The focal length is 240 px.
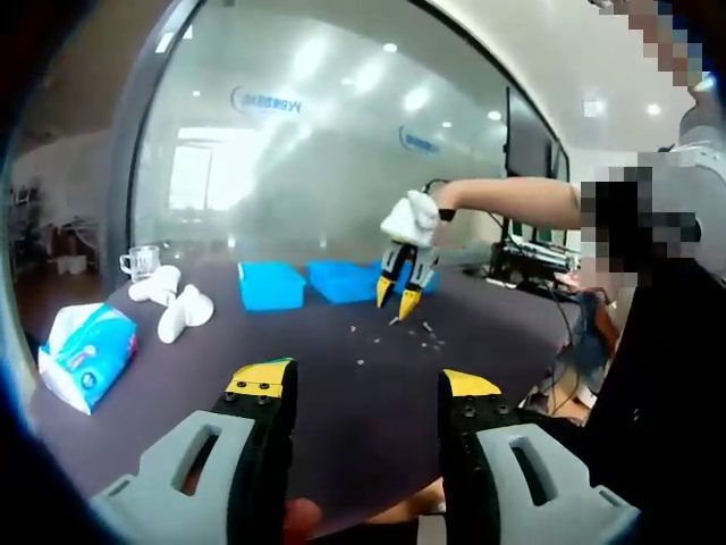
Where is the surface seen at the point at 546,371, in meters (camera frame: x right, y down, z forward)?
(0.254, 0.155, 0.252)

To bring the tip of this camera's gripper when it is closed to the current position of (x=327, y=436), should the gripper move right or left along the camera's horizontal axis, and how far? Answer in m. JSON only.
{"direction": "left", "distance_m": 0.032}

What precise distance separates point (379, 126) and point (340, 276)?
597mm

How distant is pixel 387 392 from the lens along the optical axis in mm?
228

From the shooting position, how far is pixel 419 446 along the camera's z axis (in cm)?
15.4

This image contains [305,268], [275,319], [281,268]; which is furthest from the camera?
[305,268]

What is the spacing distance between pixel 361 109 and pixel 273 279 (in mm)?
674

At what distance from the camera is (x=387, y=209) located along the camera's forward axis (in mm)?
916

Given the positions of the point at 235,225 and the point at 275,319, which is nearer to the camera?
the point at 275,319

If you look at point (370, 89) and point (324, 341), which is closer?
point (324, 341)

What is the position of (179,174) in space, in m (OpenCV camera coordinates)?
(-0.549, -0.260, 0.498)

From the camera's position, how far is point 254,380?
79 millimetres

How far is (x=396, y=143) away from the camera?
869 mm

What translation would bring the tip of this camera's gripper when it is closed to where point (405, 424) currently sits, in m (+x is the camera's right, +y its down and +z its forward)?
(0.035, 0.094, 0.058)

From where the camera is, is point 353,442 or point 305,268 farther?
point 305,268

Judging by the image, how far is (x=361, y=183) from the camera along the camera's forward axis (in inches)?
32.71

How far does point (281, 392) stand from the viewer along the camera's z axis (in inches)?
2.98

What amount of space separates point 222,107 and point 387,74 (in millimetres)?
652

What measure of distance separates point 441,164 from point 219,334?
3.560 feet

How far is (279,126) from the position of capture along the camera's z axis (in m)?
0.626

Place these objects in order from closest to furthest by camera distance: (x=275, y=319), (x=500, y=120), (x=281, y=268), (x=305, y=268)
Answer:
(x=275, y=319)
(x=281, y=268)
(x=305, y=268)
(x=500, y=120)

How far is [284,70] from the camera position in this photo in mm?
568

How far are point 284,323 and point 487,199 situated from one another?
0.385 meters

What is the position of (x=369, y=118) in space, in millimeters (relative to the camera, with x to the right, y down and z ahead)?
(-2, -542, 781)

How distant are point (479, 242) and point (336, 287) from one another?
1.133 m

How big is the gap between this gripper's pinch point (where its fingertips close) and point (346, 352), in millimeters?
189

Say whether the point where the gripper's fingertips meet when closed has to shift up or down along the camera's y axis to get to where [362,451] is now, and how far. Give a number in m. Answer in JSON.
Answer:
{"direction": "down", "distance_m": 0.097}
